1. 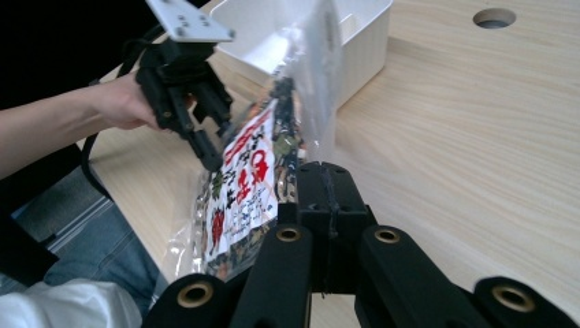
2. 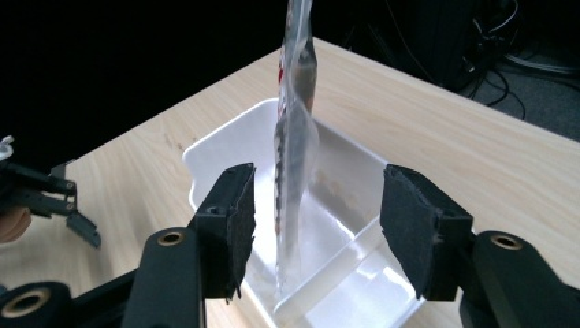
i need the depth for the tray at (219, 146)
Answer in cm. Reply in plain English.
Roughly 30.9 centimeters from the viewpoint.
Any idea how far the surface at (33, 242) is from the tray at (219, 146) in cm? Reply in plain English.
Somewhere around 29.2 centimeters.
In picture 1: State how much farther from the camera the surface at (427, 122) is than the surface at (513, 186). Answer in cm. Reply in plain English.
Depth difference is 6.3 centimeters.
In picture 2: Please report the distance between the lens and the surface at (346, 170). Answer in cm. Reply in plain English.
Depth: 28.4 centimeters.
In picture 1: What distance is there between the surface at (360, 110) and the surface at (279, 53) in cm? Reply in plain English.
Roughly 18.6 centimeters in a straight line.
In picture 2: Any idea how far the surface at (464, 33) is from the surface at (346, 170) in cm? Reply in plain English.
Estimated: 114.8 centimeters.
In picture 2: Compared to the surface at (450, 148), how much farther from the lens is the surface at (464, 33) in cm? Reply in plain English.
76.9 centimeters, approximately.
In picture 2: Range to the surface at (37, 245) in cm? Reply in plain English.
That's 37.6 centimeters.
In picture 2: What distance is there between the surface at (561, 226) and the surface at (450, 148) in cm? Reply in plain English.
About 12.4 centimeters, straight-line.
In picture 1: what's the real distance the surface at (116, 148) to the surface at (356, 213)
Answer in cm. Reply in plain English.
Just about 46.7 centimeters.
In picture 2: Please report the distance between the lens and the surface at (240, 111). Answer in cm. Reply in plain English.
Looks like 48.0 centimeters.
